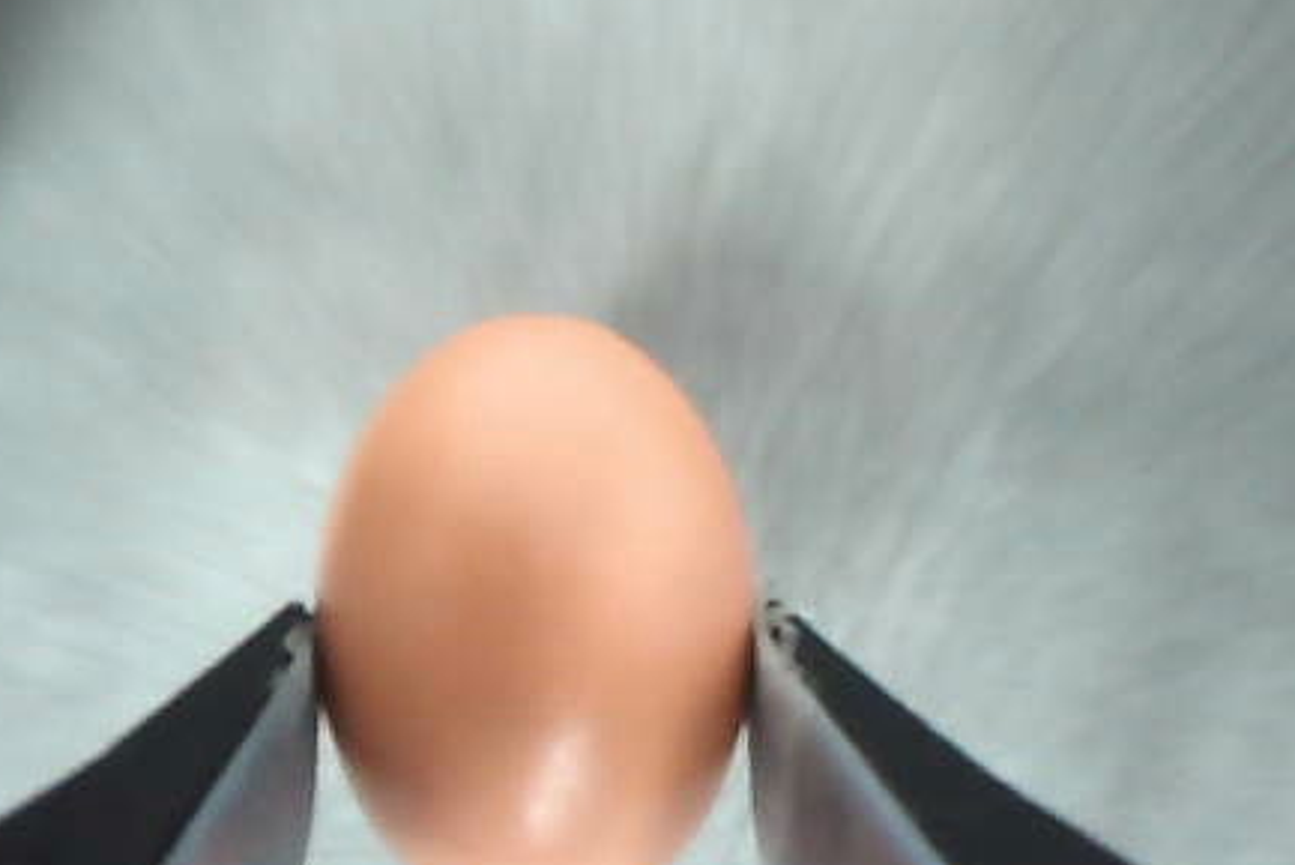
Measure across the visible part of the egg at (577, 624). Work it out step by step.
Real size: about 3.9 cm
Opposite edges: (318, 624), (749, 624)
Size in the image = 749 - 318 = 431 px
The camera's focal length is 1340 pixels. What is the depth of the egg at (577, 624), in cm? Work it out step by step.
Distance from the camera = focal length * real size / size in the image = 1340 * 3.9 / 431 = 12.1 cm
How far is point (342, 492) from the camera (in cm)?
12.9
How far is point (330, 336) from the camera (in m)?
0.194
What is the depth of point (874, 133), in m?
0.189
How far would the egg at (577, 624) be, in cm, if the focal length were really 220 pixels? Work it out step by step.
Distance from the camera = focal length * real size / size in the image = 220 * 3.9 / 431 = 2.0 cm
